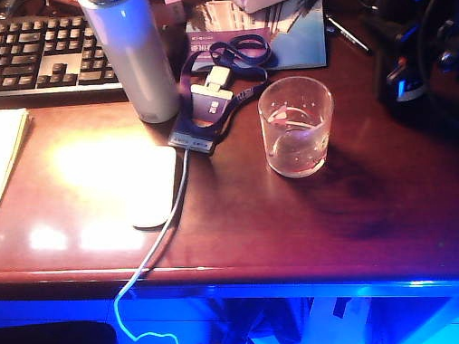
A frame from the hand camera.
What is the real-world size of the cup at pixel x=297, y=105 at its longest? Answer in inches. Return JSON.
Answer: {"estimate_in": 4.5}
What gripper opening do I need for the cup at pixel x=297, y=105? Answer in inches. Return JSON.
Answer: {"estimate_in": 2.8}
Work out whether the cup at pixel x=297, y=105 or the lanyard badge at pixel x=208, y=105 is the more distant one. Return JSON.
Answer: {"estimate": "lanyard badge"}
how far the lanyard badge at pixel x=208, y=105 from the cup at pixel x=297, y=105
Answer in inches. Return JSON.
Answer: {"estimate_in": 5.5}
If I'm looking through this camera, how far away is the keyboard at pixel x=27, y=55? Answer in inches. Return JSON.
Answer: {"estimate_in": 24.0}
